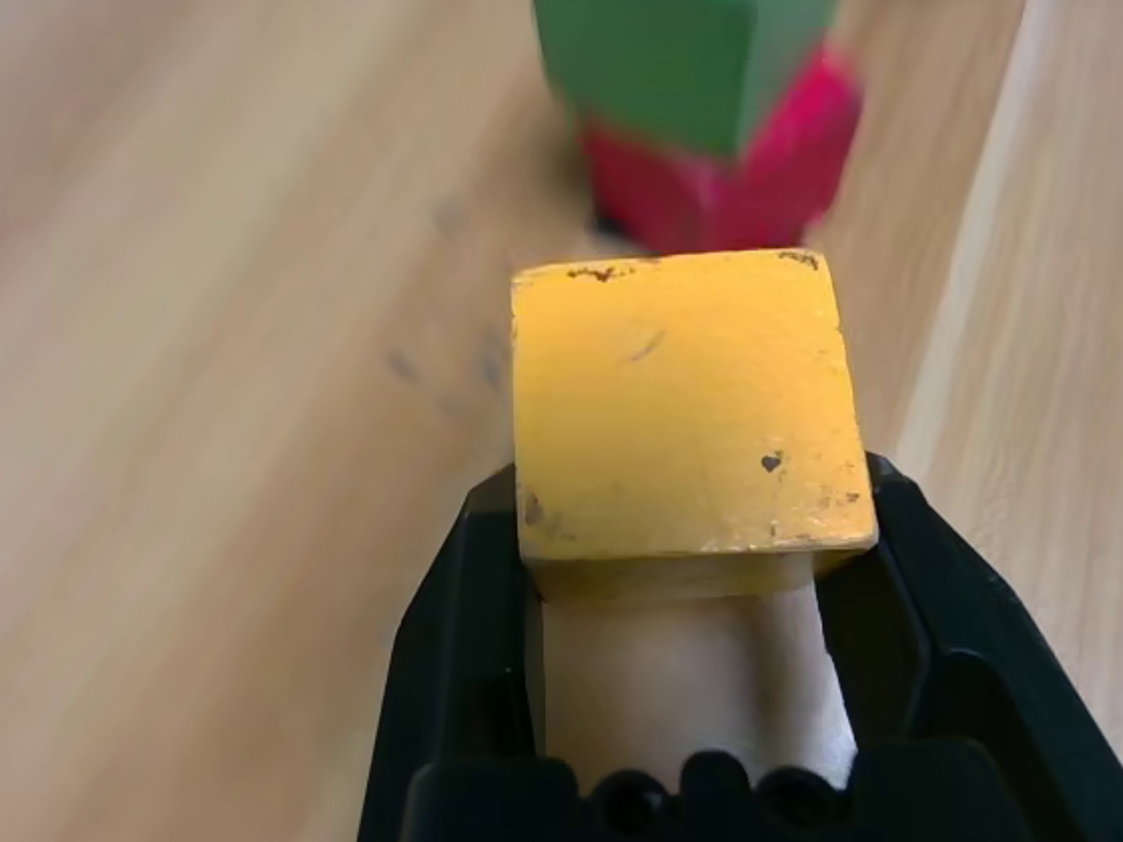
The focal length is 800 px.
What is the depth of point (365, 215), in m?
0.182
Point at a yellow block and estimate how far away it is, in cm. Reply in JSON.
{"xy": [682, 409], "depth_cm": 9.7}
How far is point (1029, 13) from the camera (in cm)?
19.4
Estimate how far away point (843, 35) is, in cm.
19.5
